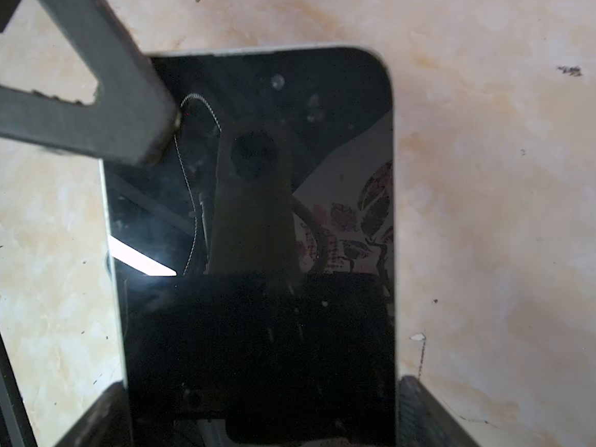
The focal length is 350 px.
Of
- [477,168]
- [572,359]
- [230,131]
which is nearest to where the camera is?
[230,131]

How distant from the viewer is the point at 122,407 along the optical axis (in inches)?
3.33

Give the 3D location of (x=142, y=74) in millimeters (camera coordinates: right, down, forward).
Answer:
(-34, -30, 69)

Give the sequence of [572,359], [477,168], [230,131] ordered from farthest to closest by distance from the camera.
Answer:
[477,168], [572,359], [230,131]

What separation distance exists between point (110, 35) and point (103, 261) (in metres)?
0.226

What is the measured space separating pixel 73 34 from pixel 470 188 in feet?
0.706

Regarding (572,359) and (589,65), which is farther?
(589,65)

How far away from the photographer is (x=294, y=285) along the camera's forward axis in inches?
3.39

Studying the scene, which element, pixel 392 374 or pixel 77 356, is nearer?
pixel 392 374

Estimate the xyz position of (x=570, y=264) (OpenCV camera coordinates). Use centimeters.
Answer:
(14.2, 1.9, 20.1)

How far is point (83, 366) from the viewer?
23.4 centimetres

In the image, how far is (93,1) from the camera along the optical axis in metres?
0.063

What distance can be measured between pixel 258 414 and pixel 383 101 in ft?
0.255

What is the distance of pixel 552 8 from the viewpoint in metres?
0.238

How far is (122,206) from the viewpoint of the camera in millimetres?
79

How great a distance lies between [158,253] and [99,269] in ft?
0.679

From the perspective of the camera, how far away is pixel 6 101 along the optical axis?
0.205ft

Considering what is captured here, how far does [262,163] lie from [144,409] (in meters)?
0.065

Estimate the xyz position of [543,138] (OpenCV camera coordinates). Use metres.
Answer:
(0.144, -0.048, 0.219)

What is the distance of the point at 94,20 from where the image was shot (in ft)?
0.210

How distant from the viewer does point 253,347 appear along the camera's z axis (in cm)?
8.7

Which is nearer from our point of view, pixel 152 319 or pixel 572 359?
pixel 152 319

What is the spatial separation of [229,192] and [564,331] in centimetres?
19.7
